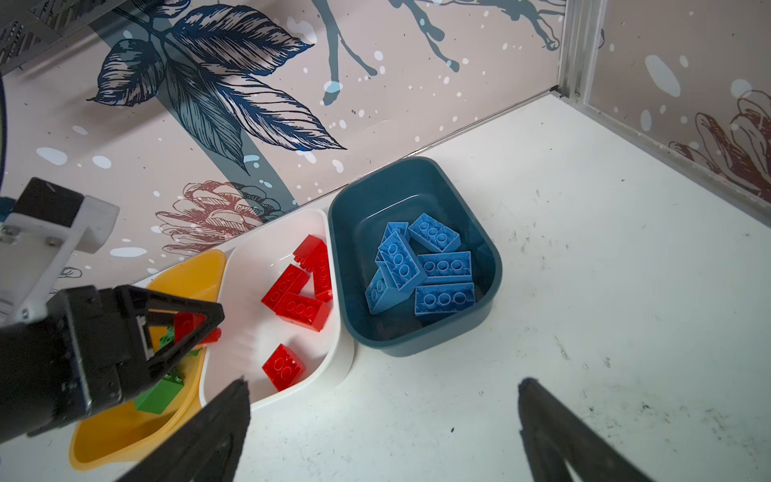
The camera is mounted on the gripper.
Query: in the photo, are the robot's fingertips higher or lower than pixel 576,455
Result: higher
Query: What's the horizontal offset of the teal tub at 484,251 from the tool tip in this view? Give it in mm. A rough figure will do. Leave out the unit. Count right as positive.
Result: +105
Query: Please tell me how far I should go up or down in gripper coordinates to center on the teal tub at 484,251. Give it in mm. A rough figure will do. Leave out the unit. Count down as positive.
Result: +50
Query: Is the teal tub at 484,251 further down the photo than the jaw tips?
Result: no
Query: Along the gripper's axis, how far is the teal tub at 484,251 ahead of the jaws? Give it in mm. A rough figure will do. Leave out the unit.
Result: 179
